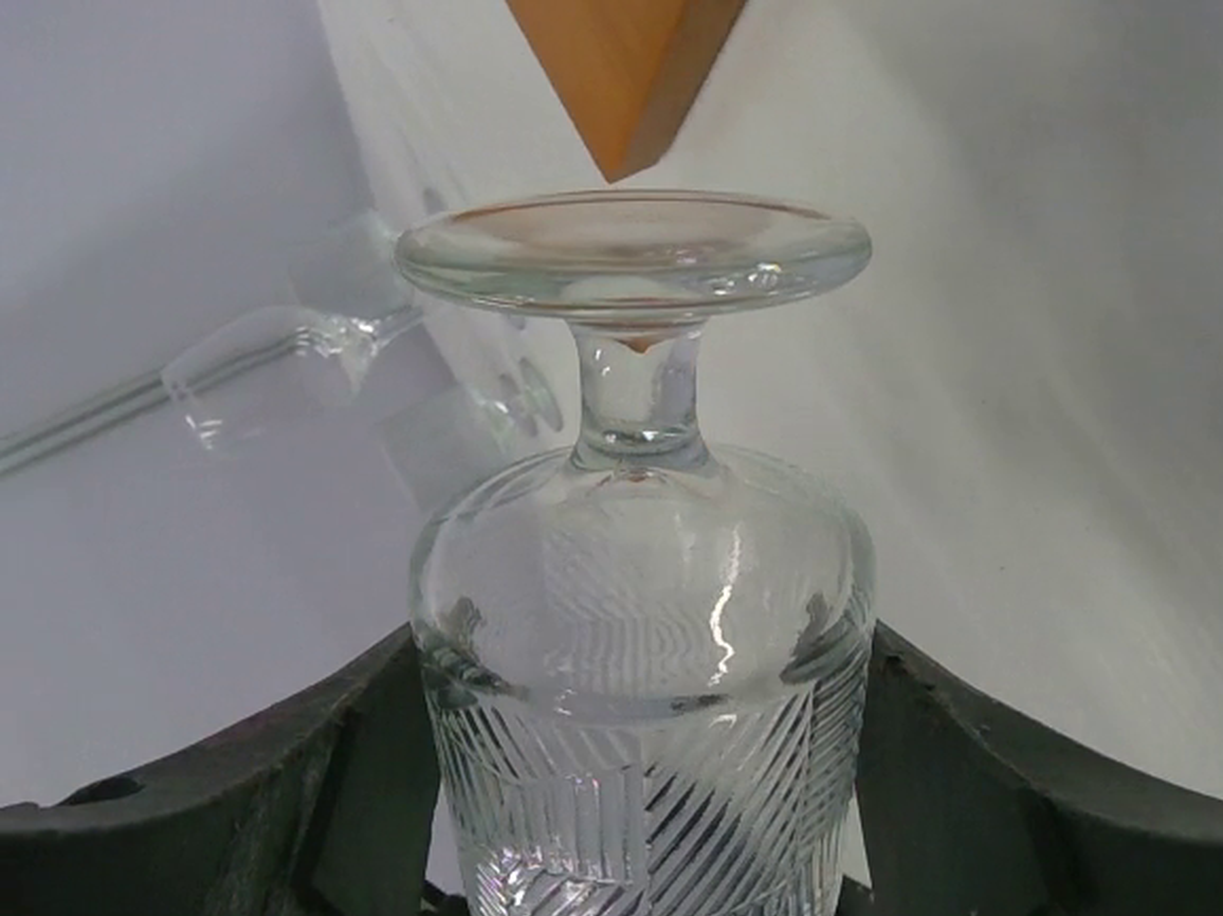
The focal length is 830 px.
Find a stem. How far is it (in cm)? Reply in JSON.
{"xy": [637, 369], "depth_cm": 10.2}
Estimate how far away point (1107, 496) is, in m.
0.160
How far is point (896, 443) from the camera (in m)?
0.218
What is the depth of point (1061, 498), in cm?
17.3
